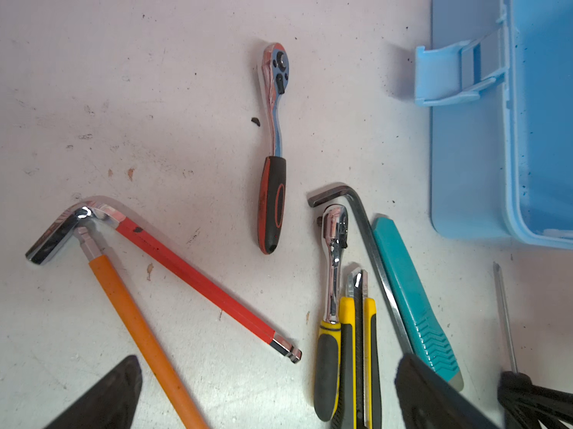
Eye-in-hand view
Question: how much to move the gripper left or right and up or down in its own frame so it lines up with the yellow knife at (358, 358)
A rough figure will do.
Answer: Right: 7 centimetres and down: 9 centimetres.

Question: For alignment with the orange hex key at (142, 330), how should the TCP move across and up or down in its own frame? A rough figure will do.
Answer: Left: 8 centimetres and down: 4 centimetres.

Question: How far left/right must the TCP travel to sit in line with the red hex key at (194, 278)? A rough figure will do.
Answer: Left: 5 centimetres.

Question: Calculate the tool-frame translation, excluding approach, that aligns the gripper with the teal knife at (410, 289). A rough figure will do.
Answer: Right: 13 centimetres and down: 6 centimetres.

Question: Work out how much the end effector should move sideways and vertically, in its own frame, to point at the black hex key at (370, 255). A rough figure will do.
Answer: Right: 9 centimetres and down: 4 centimetres.

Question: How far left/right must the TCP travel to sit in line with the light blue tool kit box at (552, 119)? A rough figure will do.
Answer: Right: 31 centimetres.

